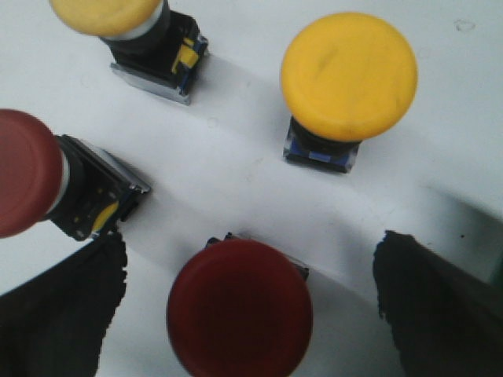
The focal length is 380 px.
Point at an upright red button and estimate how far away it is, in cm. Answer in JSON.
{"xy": [240, 307], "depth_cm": 9.9}
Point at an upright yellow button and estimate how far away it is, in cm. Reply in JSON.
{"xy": [349, 74], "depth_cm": 10.7}
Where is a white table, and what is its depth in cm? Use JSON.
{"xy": [236, 173], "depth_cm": 18.2}
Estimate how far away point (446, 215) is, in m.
0.17
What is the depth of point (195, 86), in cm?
19.0
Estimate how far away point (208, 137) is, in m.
0.18
